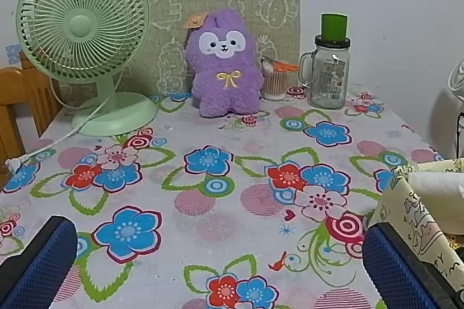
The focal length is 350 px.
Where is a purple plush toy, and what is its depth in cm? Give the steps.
Pixel: (228, 85)
Edges: (192, 68), (255, 58)
Size in the image = √((255 − 192)² + (68 − 58)²) = 64 px
Physical size ≈ 12.5 cm
Distance = focal length × physical size ÷ size in the image = 350 × 12.5 ÷ 64 = 68.4 cm
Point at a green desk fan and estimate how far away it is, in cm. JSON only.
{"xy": [81, 19], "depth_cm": 47.3}
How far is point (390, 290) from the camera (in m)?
0.086
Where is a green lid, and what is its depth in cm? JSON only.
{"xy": [333, 29], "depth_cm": 62.4}
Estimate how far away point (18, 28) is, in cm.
47.7
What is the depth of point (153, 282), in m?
0.322
